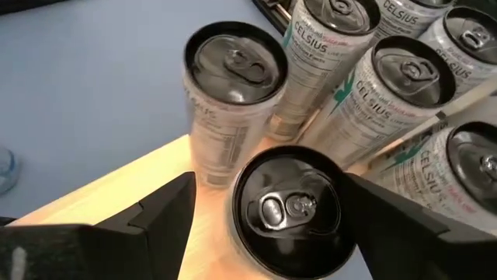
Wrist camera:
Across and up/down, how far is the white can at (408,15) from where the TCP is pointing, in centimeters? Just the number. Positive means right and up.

[10.6, 7.8]

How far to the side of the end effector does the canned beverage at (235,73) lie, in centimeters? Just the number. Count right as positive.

-1.8

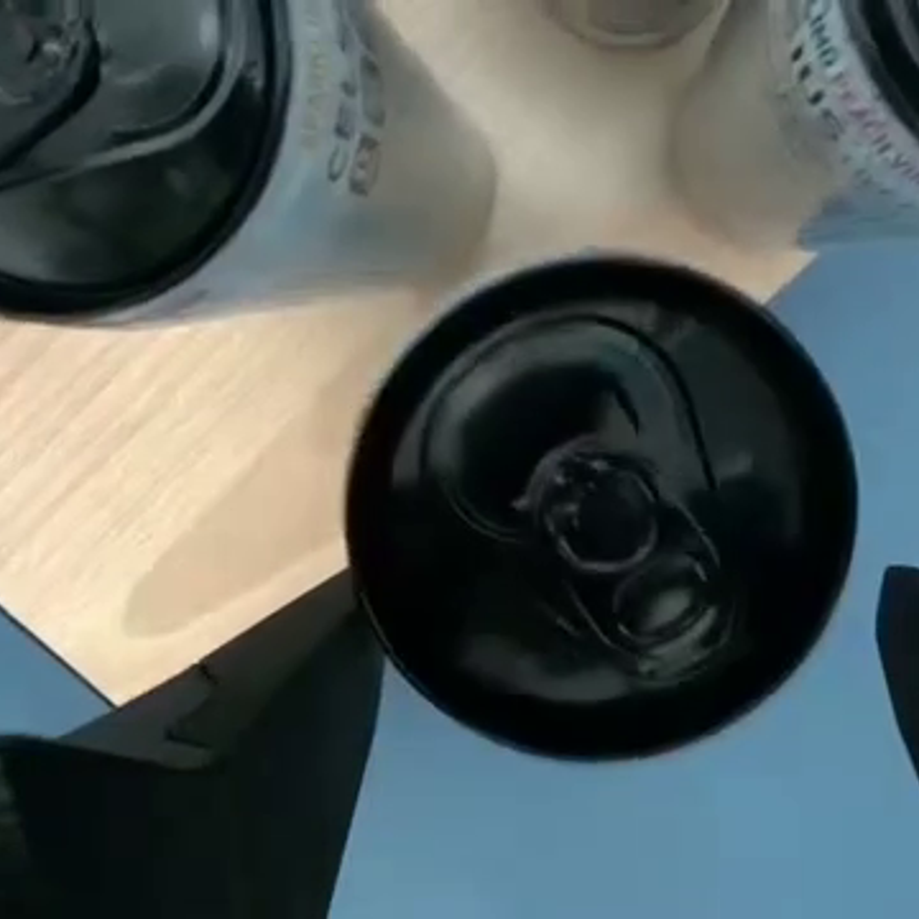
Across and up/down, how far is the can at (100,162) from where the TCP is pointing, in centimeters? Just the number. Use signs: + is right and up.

[-5.6, 5.5]

